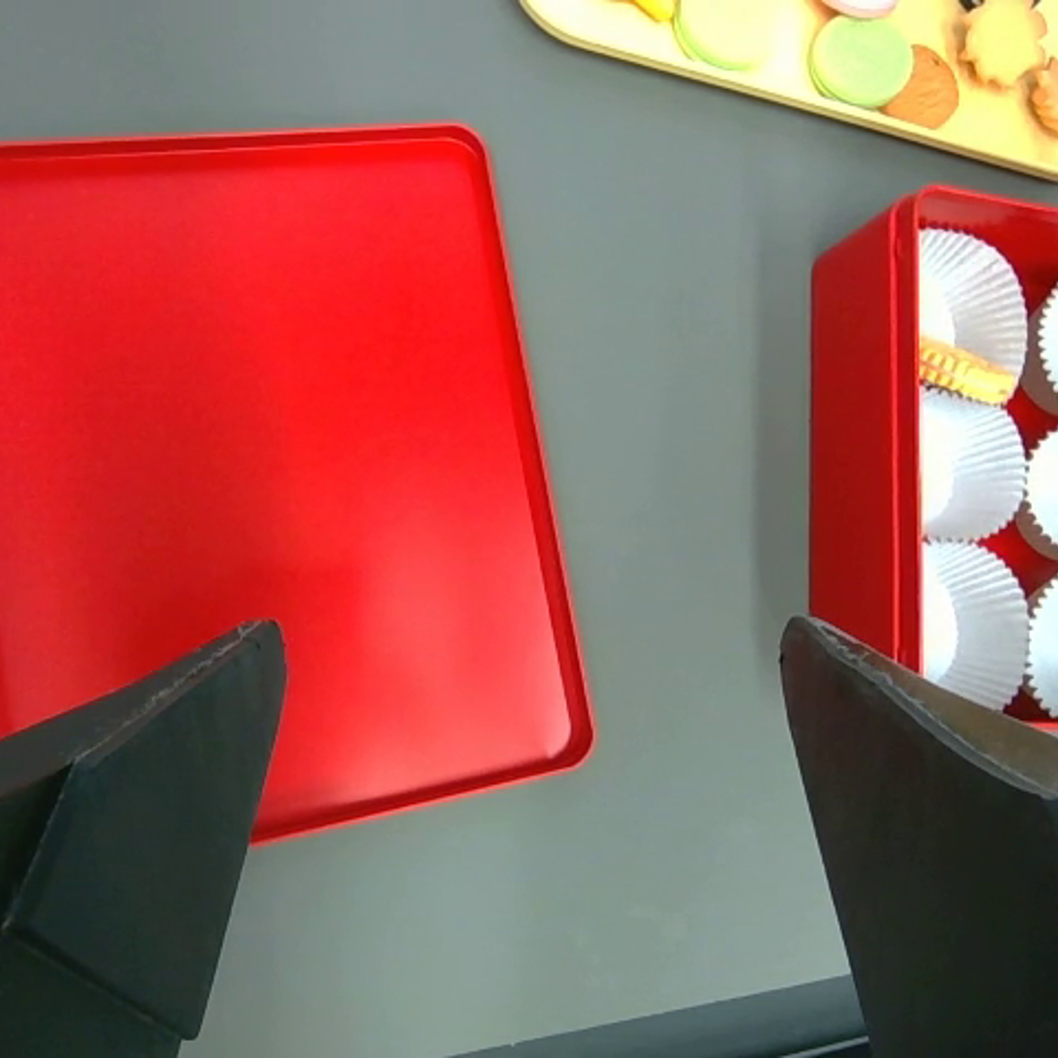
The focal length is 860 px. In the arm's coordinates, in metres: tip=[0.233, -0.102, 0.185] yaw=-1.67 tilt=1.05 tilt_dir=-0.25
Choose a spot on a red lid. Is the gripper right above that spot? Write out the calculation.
Red lid: at (230, 441)
Going straight down, the gripper lands at: (413, 654)
Gap right in the image: about -0.068 m
Gap up in the image: about 0.074 m
Image right, in the arm's axes = (cos(yaw), sin(yaw)) = (cos(-1.67), sin(-1.67)) = (-0.099, -0.995)
Image up, in the arm's axes = (-sin(yaw), cos(yaw)) = (0.995, -0.099)
Move = gap right * image right + gap up * image up = -0.068 * (-0.099, -0.995) + 0.074 * (0.995, -0.099) = (0.080, 0.060) m
New position = tip + move = (0.233, -0.102) + (0.080, 0.060) = (0.313, -0.042) m
Distance to move = sqrt(0.080^2 + 0.060^2) = 0.100 m
Lined up (within 0.02 m)? 0.100 >= 0.02, so no
